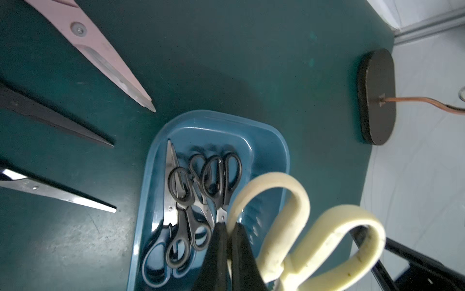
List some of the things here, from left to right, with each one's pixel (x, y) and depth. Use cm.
pink scissors: [66, 15]; 14.1 cm
blue-handled scissors: [174, 227]; 20.6 cm
silver scissors: [181, 187]; 20.2 cm
black-handled scissors: [220, 192]; 22.4 cm

